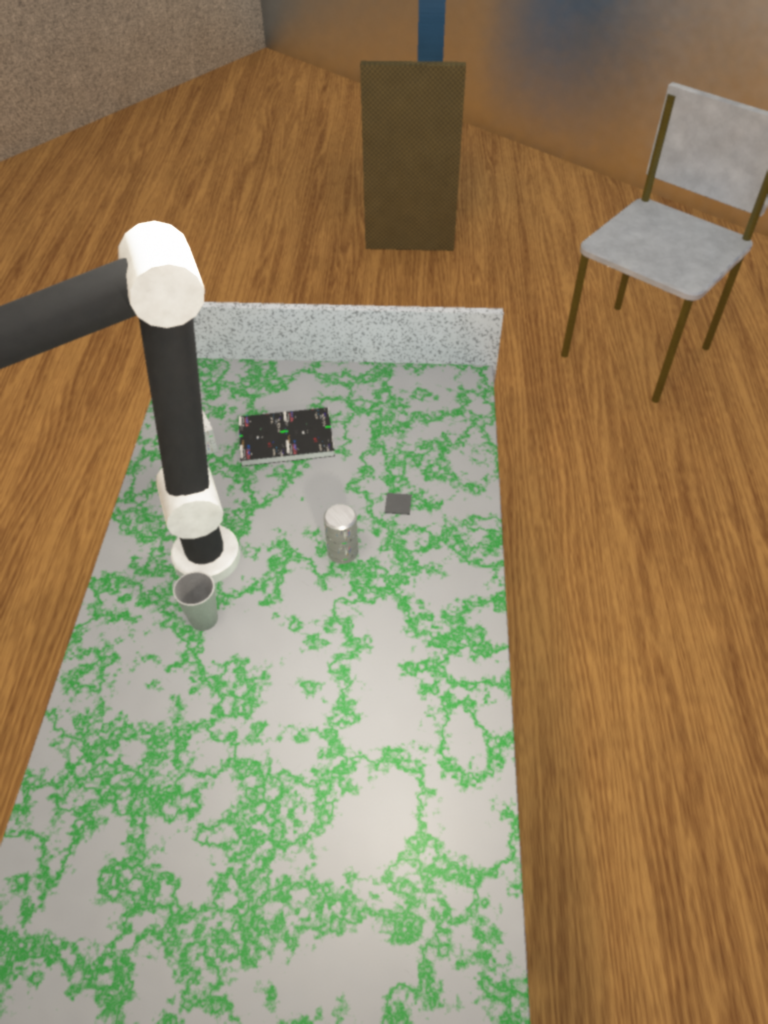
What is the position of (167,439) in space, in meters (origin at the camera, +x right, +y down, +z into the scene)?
(-0.369, -0.124, 1.386)

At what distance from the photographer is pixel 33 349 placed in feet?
3.854

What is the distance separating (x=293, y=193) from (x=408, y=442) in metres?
2.361

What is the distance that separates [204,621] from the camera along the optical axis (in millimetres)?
1561

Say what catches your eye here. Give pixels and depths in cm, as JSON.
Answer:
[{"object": "cup", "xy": [195, 593], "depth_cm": 158.6}, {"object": "book", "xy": [285, 436], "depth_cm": 190.3}]

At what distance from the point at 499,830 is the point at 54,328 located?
3.424ft

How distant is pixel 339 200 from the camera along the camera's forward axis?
3.763 m

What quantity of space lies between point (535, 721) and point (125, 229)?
2812 mm

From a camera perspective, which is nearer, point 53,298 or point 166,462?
point 53,298

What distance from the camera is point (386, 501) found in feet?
5.881

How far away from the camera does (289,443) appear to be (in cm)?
188.8

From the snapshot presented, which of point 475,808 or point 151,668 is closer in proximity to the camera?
point 475,808

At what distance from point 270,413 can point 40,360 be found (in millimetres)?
1536

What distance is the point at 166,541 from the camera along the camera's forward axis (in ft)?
5.683

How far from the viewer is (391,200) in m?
3.324

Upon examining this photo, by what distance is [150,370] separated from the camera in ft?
4.219

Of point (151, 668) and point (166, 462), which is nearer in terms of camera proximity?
point (166, 462)

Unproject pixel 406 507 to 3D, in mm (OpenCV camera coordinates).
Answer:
(49, -10, 1781)
